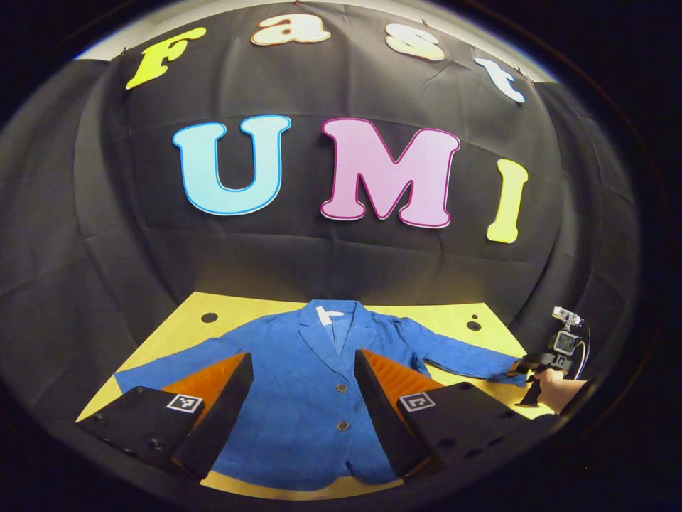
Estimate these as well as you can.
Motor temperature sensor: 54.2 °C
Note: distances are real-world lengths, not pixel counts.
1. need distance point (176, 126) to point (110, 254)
55.8 centimeters.
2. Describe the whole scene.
Seen through a fisheye lens, a blue garment with buttons is spread out on a yellow tabletop, with a gripper's black and orange fingers reaching in from the bottom. Behind it hangs a black cloth with large letters in several colours. At the right, a hand holds a device with a small camera mounted on it.
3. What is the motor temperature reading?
54.2 °C
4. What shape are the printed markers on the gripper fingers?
Square
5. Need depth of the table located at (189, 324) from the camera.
52.9 centimeters.
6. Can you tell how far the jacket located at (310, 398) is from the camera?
35.6 centimeters.
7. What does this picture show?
A blue jacket lies on a yellow surface between two gripper fingers, in front of a black cloth backdrop with colourful letters on it.
